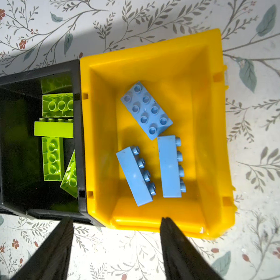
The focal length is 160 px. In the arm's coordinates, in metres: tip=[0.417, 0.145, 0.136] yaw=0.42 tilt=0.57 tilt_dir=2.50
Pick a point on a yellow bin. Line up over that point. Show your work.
Yellow bin: at (209, 116)
Spot straight below the gripper: (142, 187)
Error right in the picture: about 0.061 m
Error up in the picture: about 0.068 m
Picture right, in the arm's axes = (cos(yaw), sin(yaw)) = (cos(0.42), sin(0.42)) = (0.913, 0.408)
Picture up, in the arm's axes = (-sin(yaw), cos(yaw)) = (-0.408, 0.913)
Move = error right * picture right + error up * picture up = 0.061 * (0.913, 0.408) + 0.068 * (-0.408, 0.913) = (0.028, 0.087) m
Goal = tip + move = (0.417, 0.145) + (0.028, 0.087) = (0.445, 0.232) m
Distance to move = sqrt(0.028^2 + 0.087^2) = 0.091 m
Already lined up (within 0.02 m)? 0.091 >= 0.02, so no
